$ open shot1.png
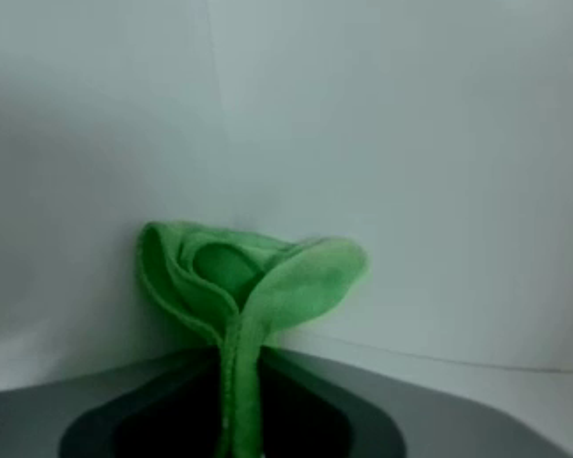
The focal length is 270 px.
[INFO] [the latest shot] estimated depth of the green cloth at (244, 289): 11.0 cm
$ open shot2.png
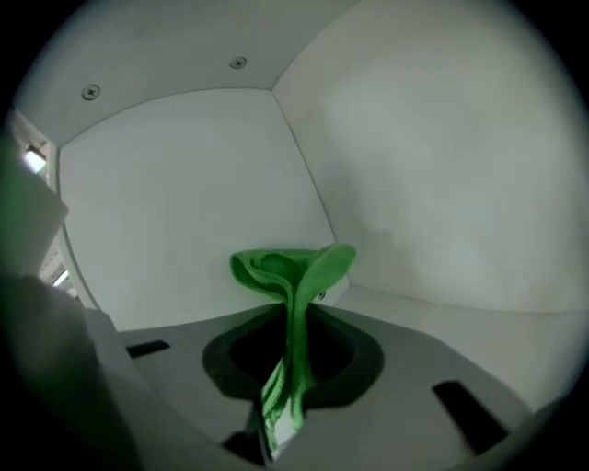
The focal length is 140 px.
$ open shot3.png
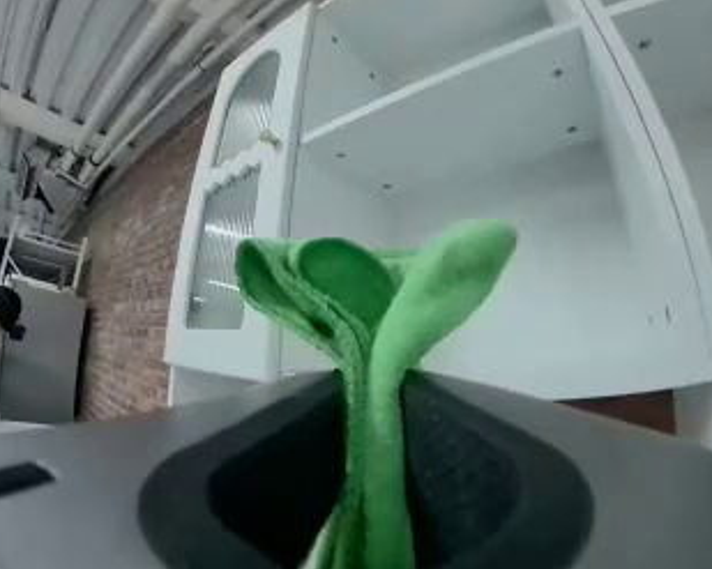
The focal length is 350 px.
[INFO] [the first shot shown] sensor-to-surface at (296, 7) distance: 9.5 cm
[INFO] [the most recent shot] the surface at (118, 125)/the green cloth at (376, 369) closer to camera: The green cloth at (376, 369)
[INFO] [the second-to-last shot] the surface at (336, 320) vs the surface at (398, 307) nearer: The surface at (336, 320)
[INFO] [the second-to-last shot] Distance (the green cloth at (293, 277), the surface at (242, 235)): 5.6 cm
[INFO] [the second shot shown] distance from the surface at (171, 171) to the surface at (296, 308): 14.2 cm
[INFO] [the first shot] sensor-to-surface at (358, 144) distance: 11.3 cm
